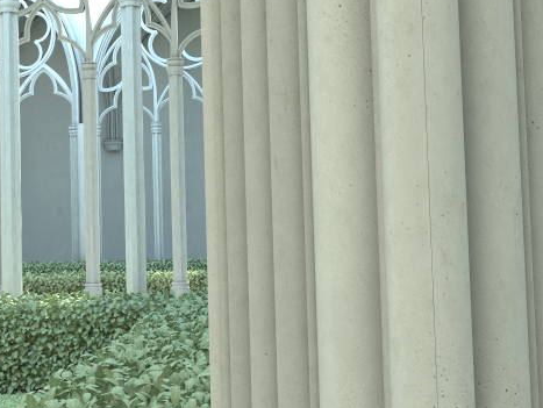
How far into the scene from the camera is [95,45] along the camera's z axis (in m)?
23.7

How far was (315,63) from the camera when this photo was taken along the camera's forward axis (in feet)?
5.54

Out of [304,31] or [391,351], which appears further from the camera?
[304,31]

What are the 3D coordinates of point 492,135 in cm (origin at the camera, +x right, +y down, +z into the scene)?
(34, -11, 165)

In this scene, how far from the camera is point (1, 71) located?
34.0ft

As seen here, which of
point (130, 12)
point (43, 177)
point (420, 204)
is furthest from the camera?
point (43, 177)

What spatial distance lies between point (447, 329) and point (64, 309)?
8.07 m

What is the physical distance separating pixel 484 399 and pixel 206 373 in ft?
8.13

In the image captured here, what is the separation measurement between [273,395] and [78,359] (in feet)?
25.3

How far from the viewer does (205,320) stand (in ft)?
22.4

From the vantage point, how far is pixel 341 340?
1.65 m

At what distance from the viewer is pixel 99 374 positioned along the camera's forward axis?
4.12 metres

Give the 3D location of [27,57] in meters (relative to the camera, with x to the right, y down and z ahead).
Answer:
(-6.70, -4.03, 27.73)

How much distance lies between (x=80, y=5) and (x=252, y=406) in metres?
14.0

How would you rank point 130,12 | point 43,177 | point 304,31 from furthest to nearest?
point 43,177 → point 130,12 → point 304,31

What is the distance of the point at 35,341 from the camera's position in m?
9.30

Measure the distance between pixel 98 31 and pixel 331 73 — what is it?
13.8 meters

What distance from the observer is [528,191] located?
5.64 ft

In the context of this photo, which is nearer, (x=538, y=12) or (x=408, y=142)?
(x=408, y=142)

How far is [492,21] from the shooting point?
1661 millimetres

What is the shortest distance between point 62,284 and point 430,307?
1431cm

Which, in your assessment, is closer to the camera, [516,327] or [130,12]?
[516,327]

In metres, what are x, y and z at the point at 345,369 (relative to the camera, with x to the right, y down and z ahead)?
(0.11, 0.26, 1.65)
